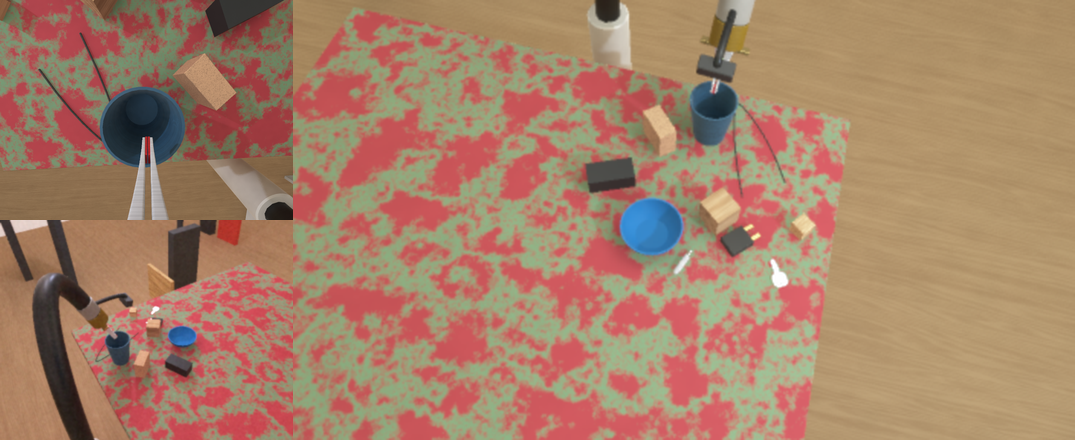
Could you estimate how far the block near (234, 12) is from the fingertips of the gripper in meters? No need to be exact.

0.21 m

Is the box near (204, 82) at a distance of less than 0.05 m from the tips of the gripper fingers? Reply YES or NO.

NO

